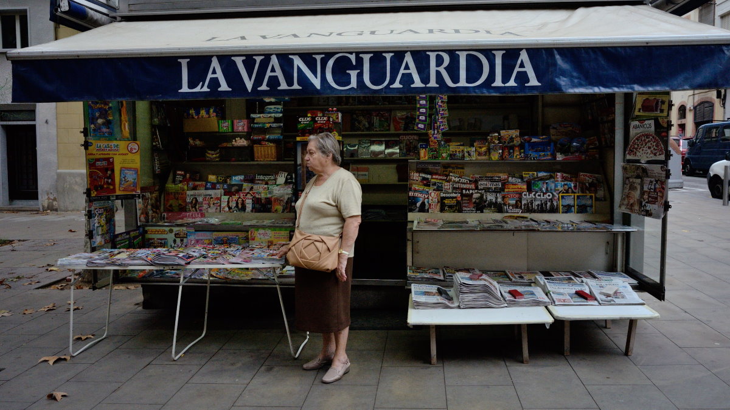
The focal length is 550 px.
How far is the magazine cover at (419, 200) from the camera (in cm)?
559.0
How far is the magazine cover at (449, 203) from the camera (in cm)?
561.7
